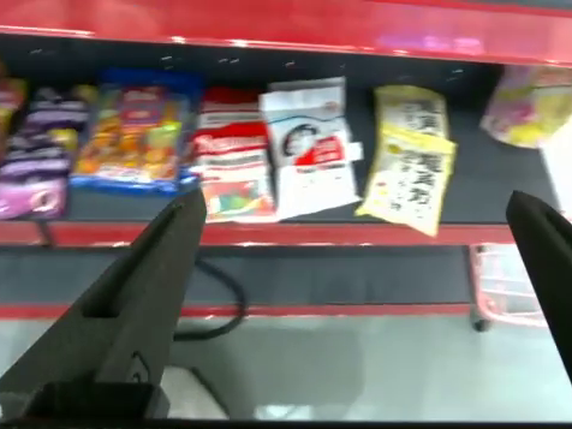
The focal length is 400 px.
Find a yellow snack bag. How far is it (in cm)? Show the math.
Position in the image: (415, 155)
Opposite edges: (372, 168), (445, 189)
Size in pixels = sqrt((445 - 372)^2 + (189 - 168)^2) = 76 px
Actual size: about 12.8 cm
Distance = focal length * actual size / size in pixels = 400 * 12.8 / 76 = 67.4 cm
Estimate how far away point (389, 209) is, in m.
0.642
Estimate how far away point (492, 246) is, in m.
1.147
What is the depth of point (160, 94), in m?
0.672
